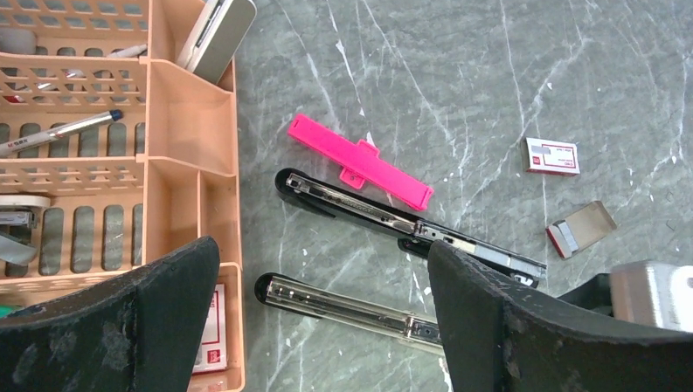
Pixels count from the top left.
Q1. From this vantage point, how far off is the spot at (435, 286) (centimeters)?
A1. From the lens, the spot at (435, 286) is about 13.7 cm away.

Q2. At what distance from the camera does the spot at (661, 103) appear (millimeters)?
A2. Relative to the camera, the spot at (661, 103) sits at a depth of 526 mm.

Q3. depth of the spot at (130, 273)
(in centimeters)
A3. In this image, the depth of the spot at (130, 273) is roughly 10.2 cm.

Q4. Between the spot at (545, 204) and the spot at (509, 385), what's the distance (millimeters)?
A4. Measured in 3D, the distance from the spot at (545, 204) to the spot at (509, 385) is 409 mm.

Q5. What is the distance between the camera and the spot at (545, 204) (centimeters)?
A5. Relative to the camera, the spot at (545, 204) sits at a depth of 43.7 cm.

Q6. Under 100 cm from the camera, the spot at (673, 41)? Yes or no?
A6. yes

